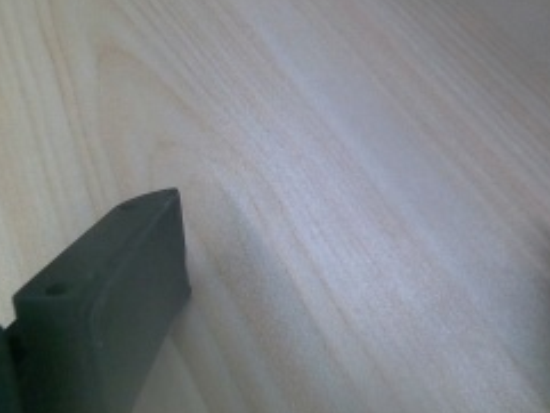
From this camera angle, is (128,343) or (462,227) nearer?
(128,343)

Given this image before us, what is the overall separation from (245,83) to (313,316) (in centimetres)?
6.3

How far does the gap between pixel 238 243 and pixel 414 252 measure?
0.124 ft

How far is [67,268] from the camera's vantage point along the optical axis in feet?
0.213

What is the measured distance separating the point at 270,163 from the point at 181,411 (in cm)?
5.5

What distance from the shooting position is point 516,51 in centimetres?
12.4

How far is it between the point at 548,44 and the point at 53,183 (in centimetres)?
13.1

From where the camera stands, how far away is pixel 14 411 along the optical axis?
5.1 centimetres

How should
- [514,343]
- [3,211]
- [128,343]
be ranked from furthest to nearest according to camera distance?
[3,211] → [514,343] → [128,343]

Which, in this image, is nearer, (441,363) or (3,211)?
(441,363)

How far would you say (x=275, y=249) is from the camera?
0.108 metres

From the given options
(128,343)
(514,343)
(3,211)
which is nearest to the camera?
(128,343)

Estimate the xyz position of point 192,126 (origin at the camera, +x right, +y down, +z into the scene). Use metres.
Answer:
(-0.020, -0.020, 0.125)

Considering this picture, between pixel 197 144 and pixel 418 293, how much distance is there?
0.205 ft

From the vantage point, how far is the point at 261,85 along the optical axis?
12.9 cm

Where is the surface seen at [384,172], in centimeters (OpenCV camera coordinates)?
(2.6, -0.8, 11.3)

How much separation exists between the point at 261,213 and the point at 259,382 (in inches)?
1.40

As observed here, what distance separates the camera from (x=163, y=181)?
0.119 metres

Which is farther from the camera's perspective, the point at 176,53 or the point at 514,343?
the point at 176,53

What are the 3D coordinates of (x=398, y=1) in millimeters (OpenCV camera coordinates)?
(35, -59, 137)

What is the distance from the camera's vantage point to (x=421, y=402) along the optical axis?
9.0 cm

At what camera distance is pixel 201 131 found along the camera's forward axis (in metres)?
0.124

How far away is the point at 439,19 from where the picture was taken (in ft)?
0.433
